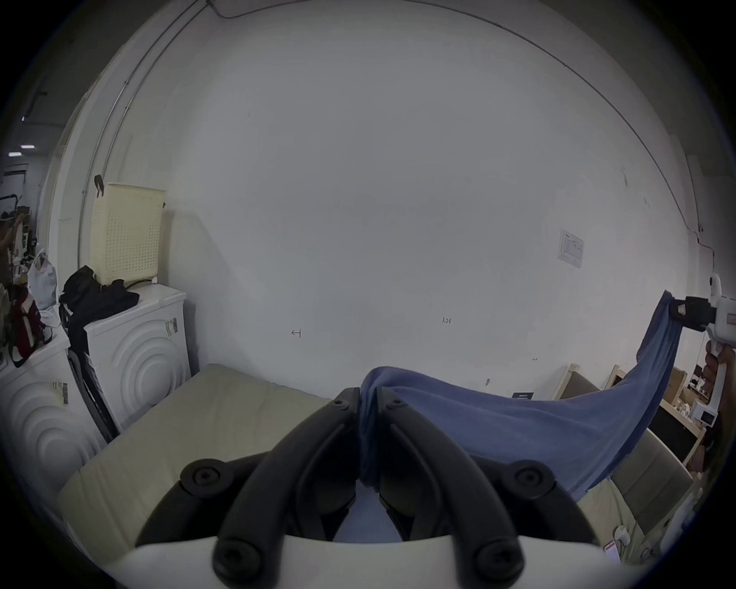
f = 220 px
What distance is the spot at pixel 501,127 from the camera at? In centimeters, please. 71.5 centimeters.
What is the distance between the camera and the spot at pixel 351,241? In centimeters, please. Approximately 85.6 centimeters.
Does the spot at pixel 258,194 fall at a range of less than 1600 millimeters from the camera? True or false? True.
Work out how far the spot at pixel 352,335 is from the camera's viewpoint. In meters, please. 0.930 meters from the camera.
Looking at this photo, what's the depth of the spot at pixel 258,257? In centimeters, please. Roughly 88.3 centimeters.
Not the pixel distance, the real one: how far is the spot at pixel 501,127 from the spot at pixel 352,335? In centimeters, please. Around 123.8 centimeters, point to point.
